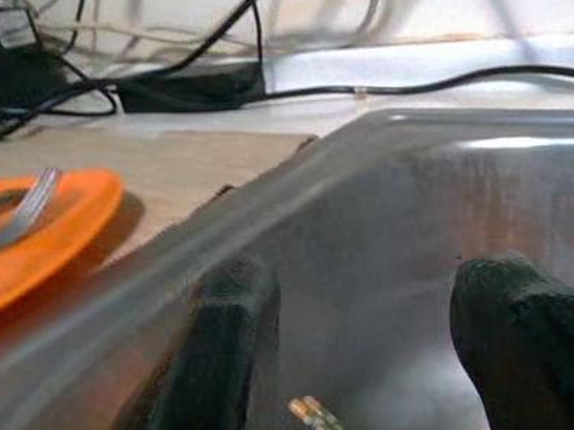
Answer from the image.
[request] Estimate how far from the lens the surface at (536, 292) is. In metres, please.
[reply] 0.076 m
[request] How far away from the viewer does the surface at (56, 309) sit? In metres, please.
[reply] 0.215 m
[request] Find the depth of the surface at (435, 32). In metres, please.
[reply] 0.454 m
